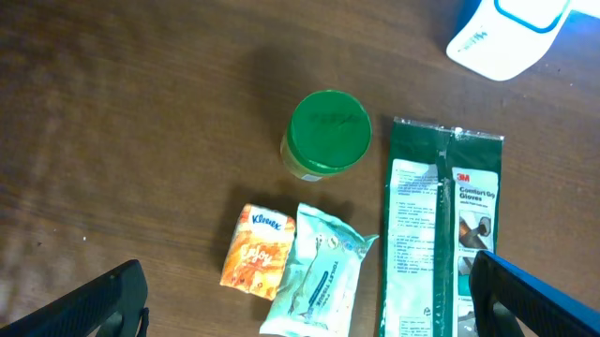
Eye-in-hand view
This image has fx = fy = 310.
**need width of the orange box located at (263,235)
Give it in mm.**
52 millimeters or so.

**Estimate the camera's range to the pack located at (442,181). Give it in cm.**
It's 33 centimeters away.

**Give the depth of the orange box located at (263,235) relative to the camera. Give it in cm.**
28 centimeters, roughly.

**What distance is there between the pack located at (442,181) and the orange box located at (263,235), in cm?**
Close to 20 centimeters.

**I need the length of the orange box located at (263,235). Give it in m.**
It's about 0.07 meters long.

